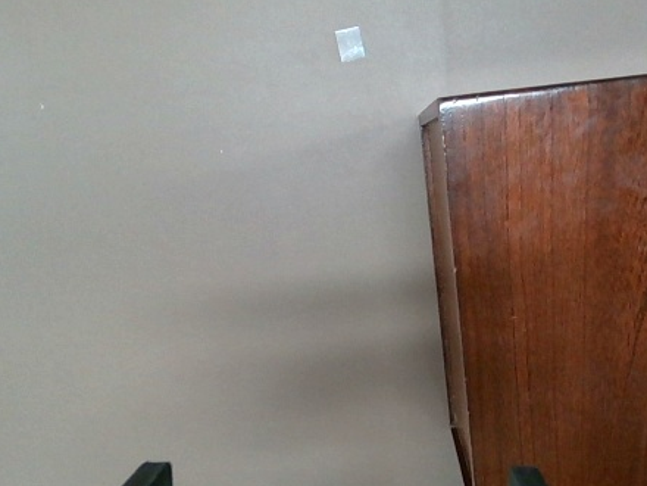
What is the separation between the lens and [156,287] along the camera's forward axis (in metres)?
0.617

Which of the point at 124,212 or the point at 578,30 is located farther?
the point at 124,212

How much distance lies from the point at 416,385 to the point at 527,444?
222mm

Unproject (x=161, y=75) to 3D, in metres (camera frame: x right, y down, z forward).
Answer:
(-0.158, -0.163, 0.581)

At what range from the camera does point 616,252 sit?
364 mm

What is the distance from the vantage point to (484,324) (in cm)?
38.0

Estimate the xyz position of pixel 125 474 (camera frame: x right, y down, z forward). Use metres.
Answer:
(-0.222, 0.262, 0.656)

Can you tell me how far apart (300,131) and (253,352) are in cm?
23.8

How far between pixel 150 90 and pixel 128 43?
0.158 ft

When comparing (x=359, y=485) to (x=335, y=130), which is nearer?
(x=335, y=130)

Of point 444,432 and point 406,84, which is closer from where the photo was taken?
point 406,84

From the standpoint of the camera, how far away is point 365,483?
63.3cm

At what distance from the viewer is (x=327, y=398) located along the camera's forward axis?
62.0cm

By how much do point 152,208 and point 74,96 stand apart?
131mm

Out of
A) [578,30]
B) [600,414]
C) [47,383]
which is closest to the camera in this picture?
[600,414]

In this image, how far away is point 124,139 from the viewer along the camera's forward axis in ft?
1.950

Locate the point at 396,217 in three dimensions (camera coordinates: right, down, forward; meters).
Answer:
(0.075, -0.026, 0.582)

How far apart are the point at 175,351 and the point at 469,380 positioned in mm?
353

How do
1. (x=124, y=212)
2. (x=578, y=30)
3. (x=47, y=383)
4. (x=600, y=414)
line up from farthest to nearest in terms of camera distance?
(x=47, y=383)
(x=124, y=212)
(x=578, y=30)
(x=600, y=414)

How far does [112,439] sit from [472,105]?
537mm

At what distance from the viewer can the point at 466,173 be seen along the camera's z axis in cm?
36.5

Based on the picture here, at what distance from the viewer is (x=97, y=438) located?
2.137 feet

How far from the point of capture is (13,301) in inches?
24.92
